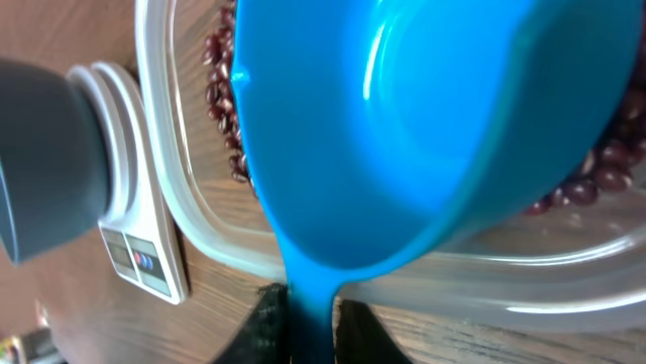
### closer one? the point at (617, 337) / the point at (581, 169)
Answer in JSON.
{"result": "point at (581, 169)"}

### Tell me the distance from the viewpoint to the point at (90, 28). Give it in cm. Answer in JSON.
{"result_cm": 35.0}

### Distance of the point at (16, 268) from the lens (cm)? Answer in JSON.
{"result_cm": 89.3}

